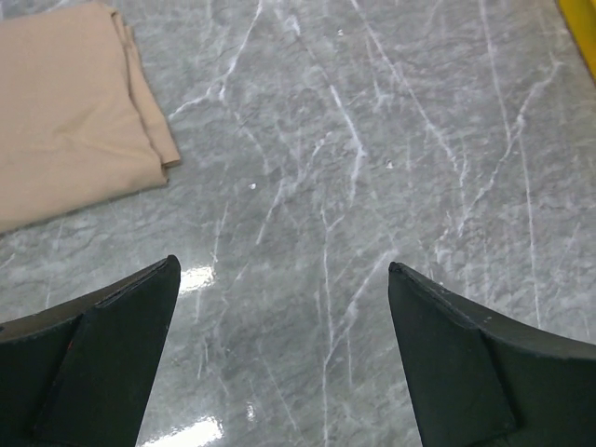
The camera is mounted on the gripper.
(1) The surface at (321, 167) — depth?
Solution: Depth: 44.3 centimeters.
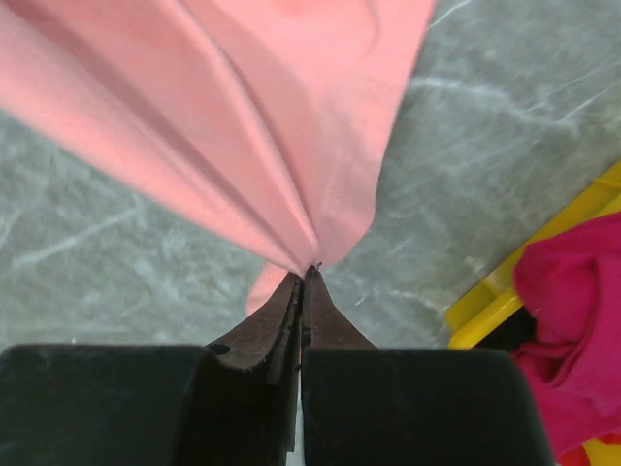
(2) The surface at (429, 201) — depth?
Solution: Depth: 32.2 centimeters.
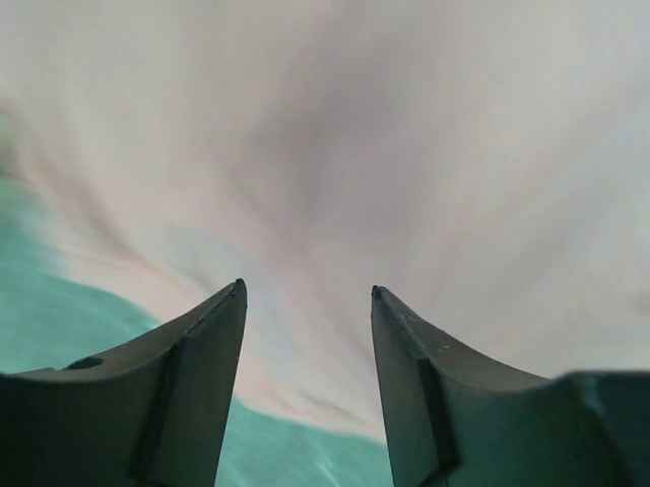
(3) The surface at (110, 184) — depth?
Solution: Depth: 22.3 centimeters.
